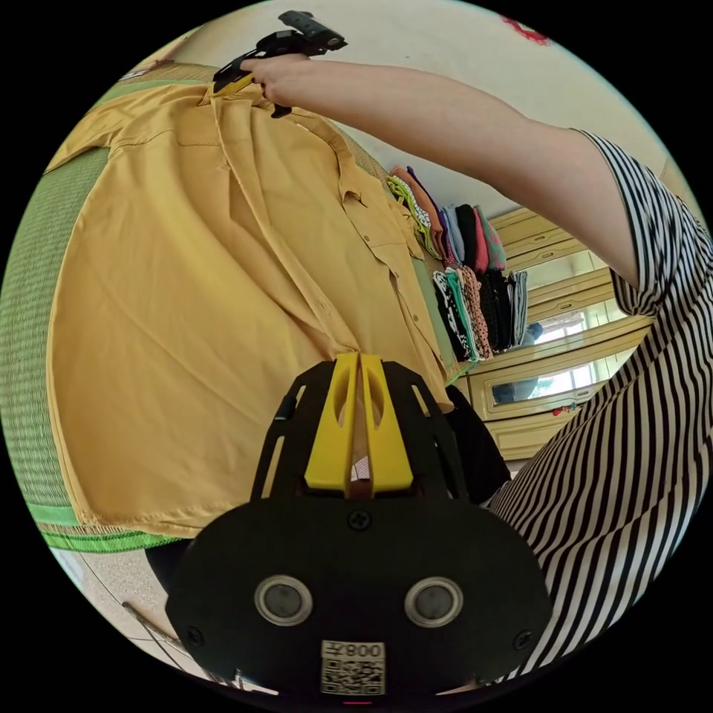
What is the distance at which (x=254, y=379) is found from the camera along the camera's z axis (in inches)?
6.11

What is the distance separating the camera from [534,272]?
38.52 inches

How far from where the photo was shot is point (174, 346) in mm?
112

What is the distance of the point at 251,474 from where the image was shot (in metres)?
0.130

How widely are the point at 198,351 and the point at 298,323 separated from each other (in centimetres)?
10.0

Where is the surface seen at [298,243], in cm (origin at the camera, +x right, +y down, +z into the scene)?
(-7.8, -14.9, 23.0)

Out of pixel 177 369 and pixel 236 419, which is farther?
pixel 236 419

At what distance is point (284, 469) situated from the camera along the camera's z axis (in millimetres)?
63

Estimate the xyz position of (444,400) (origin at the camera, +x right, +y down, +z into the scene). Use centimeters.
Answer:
(15.9, 7.2, 37.8)

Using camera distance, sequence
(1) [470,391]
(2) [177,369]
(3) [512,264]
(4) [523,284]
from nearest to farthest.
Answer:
1. (2) [177,369]
2. (4) [523,284]
3. (3) [512,264]
4. (1) [470,391]

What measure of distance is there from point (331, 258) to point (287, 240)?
0.069 meters

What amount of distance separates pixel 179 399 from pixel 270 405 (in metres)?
0.072

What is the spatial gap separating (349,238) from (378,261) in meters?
0.078

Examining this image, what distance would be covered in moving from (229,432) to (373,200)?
0.564 m

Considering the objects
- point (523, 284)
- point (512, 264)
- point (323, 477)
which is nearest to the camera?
point (323, 477)

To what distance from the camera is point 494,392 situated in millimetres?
1241

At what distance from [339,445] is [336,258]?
0.271 m

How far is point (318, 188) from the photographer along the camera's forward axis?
283mm

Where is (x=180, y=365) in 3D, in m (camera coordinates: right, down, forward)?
(-0.127, 0.001, 0.114)

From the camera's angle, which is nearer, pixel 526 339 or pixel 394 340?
pixel 394 340

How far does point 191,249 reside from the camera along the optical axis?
131mm

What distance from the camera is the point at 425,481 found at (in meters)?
0.060
